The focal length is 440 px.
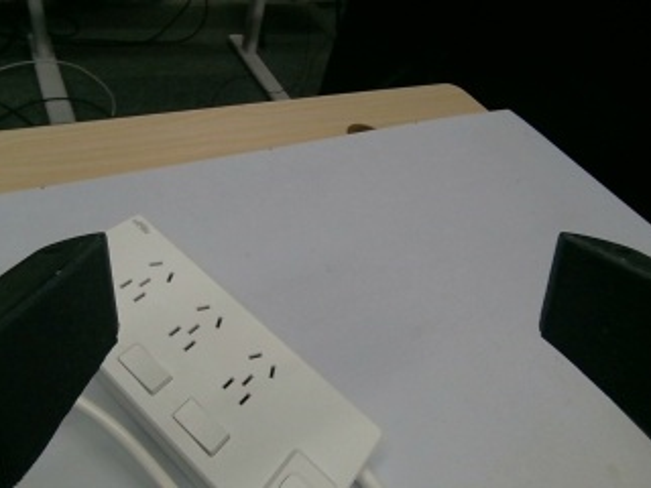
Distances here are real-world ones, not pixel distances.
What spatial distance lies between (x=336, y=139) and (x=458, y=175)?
0.140 meters

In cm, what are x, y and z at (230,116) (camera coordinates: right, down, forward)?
(-10.3, -13.9, 47.6)

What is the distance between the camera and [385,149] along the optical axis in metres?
0.481

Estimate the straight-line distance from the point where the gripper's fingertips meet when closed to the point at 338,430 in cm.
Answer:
16.5

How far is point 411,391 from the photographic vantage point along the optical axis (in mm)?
300

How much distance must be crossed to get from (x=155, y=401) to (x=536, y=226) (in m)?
0.408

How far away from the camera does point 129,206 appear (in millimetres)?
331

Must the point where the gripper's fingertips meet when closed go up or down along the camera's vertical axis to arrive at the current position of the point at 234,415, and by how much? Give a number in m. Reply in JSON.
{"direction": "down", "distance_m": 0.090}

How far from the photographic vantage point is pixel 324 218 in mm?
383

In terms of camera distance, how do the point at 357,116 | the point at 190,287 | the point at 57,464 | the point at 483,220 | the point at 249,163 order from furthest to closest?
1. the point at 357,116
2. the point at 483,220
3. the point at 249,163
4. the point at 190,287
5. the point at 57,464

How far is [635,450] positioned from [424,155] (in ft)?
1.047

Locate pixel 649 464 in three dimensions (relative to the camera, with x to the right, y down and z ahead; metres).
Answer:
(0.229, 0.156, 0.324)

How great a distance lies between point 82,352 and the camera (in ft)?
0.247

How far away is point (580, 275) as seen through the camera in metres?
0.087

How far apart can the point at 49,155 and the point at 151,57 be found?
1.558 metres

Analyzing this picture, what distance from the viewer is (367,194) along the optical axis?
0.422 m

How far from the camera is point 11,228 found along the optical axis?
289 mm

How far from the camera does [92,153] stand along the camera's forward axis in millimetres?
382

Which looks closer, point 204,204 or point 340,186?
point 204,204

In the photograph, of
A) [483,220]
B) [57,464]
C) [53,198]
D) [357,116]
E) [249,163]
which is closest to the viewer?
[57,464]

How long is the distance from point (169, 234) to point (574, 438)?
32.4 cm

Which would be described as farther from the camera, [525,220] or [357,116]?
[357,116]

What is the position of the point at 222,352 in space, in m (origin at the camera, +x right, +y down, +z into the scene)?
(-0.060, 0.063, 0.253)

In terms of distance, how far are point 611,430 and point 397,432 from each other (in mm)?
173

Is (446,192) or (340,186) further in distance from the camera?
(446,192)

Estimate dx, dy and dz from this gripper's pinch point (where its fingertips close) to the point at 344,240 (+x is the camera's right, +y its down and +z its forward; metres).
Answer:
(0.013, -0.005, 0.261)

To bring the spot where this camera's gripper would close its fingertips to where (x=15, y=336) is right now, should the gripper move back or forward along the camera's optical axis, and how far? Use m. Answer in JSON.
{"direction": "back", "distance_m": 0.053}
